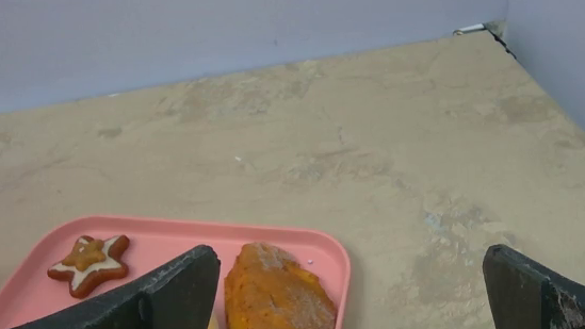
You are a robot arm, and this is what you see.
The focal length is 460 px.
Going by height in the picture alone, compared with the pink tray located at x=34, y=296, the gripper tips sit higher.
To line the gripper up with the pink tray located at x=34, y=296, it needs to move 21 centimetres left.
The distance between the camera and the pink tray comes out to 30 centimetres.
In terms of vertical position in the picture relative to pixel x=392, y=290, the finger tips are further up.
